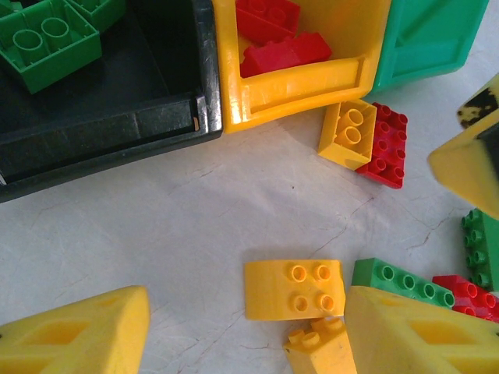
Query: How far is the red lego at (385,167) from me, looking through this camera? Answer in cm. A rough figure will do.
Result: 22cm
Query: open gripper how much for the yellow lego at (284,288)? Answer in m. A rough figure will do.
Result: 0.03m
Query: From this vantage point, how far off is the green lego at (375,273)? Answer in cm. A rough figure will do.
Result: 19cm
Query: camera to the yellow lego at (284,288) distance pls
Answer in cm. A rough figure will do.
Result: 17cm
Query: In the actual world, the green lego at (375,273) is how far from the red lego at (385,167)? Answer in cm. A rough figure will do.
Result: 8cm
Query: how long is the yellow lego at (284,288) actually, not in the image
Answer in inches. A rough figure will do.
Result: 2in
